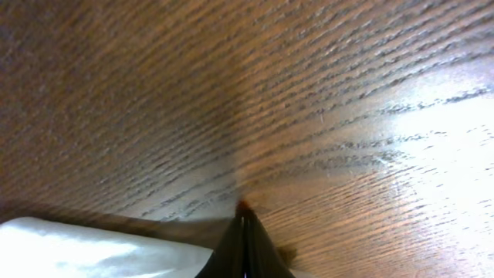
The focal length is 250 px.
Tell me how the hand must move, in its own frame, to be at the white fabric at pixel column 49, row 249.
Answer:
Left: 8.8 centimeters, then down: 2.2 centimeters, then forward: 0.9 centimeters.
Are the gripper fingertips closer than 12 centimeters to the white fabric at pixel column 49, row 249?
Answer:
Yes.
